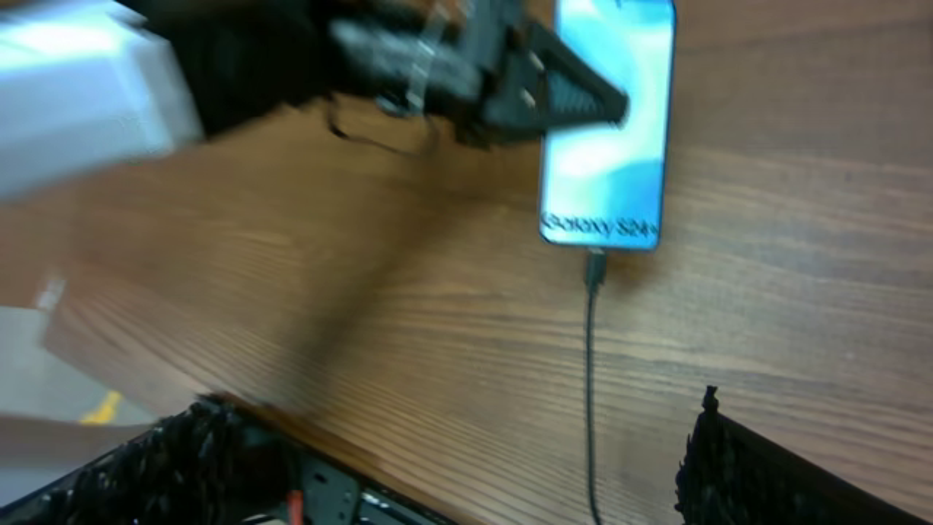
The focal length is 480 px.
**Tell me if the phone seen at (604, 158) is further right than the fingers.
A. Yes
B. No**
A

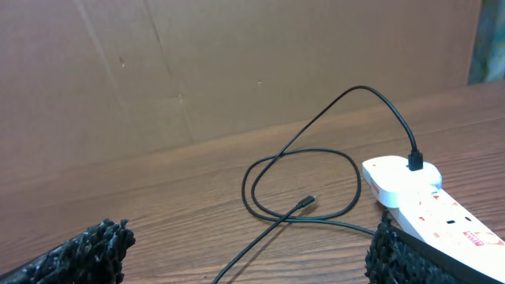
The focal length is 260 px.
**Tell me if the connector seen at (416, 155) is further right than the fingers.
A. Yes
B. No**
A

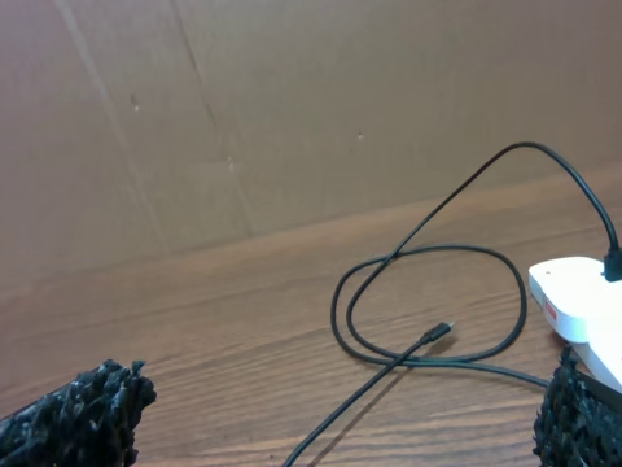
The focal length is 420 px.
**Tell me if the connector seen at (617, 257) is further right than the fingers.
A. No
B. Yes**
B

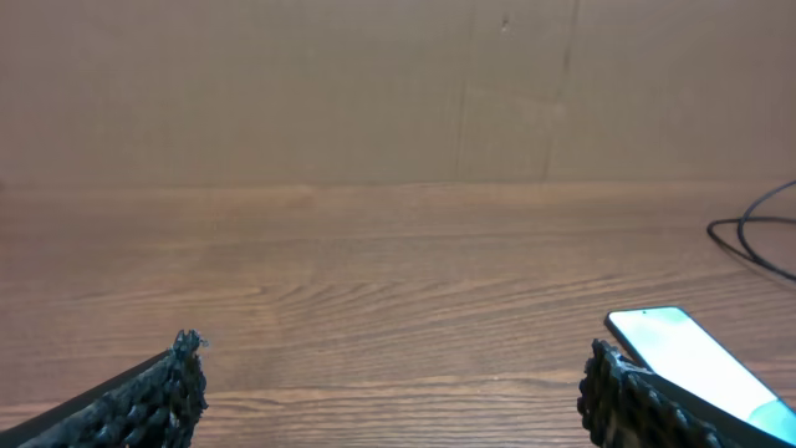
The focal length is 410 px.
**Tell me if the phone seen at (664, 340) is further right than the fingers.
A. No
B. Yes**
B

